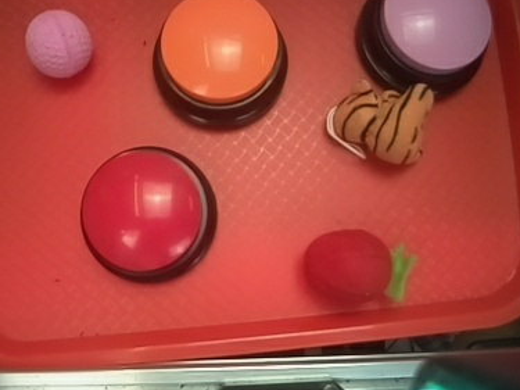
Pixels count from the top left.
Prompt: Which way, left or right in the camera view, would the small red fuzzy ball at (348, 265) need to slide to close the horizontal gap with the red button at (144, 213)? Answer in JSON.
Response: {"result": "left"}

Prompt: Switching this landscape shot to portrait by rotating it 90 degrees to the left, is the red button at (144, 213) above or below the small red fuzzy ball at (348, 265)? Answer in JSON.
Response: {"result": "below"}

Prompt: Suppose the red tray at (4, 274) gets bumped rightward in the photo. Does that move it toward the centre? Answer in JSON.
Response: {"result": "yes"}

